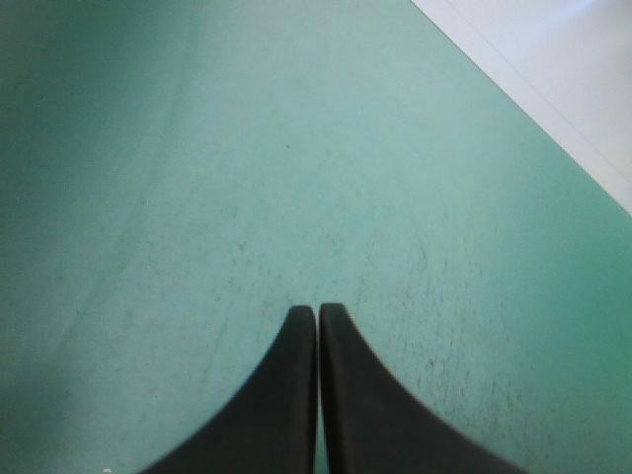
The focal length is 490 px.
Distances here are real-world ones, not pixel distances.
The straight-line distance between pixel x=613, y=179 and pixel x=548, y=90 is 0.175 m.
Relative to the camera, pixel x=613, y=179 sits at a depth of 0.652 m.
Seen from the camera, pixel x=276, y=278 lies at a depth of 0.299 m.
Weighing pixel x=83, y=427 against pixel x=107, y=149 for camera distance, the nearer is pixel x=83, y=427.
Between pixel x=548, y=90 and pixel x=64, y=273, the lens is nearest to pixel x=64, y=273.
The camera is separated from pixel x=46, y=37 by 0.259 m.
